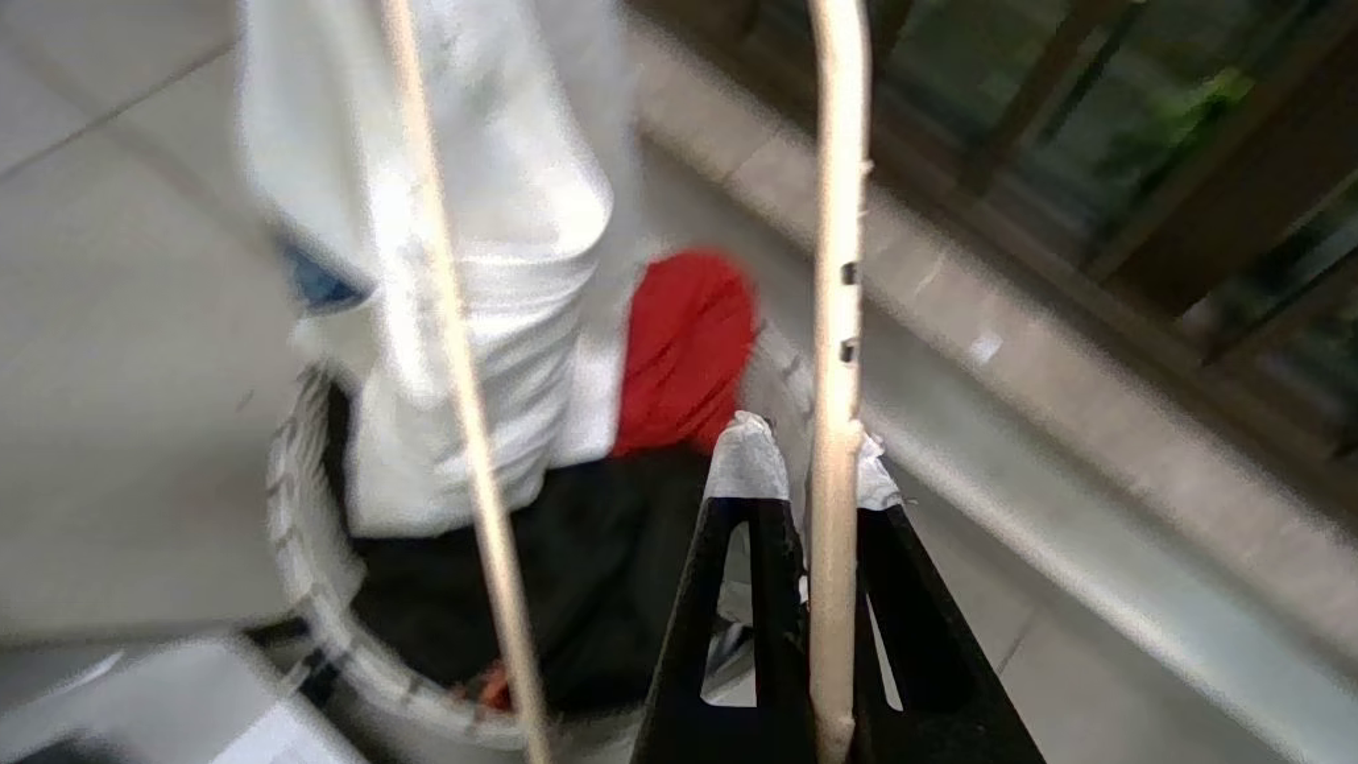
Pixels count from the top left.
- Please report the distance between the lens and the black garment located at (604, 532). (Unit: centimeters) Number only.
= 57.6
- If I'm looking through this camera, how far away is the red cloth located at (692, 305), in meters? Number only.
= 0.583
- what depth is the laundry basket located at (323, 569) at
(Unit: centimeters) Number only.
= 54.4
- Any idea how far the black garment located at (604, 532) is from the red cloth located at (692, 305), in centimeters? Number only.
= 16.5
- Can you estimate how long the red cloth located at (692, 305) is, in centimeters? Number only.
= 13.7
